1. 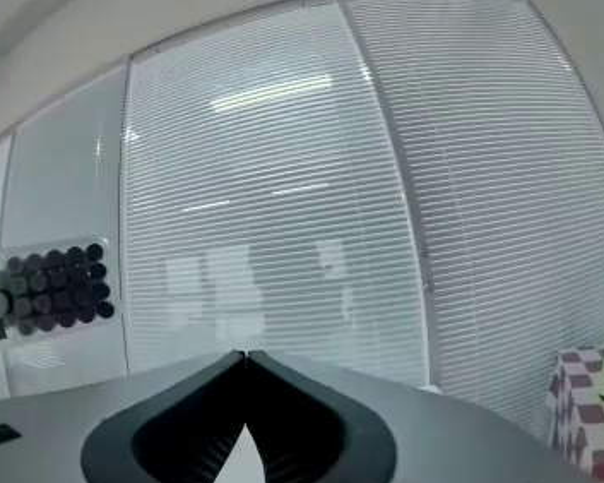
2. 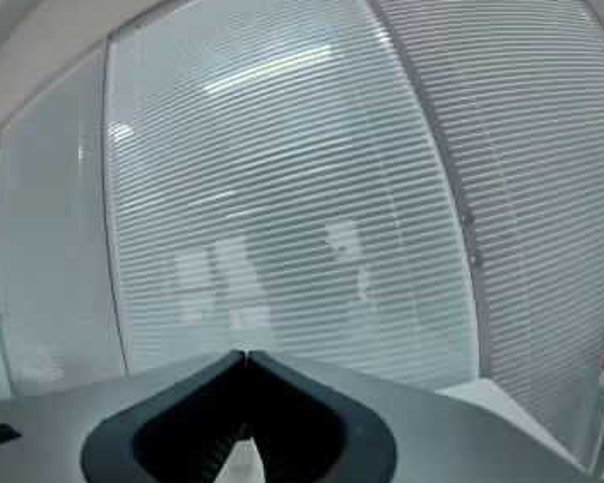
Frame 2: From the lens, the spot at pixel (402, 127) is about 63.8 cm away.
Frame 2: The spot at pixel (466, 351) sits 61.6 cm from the camera.
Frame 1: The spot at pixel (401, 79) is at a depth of 81.8 cm.
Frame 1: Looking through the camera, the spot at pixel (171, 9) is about 89.8 cm away.
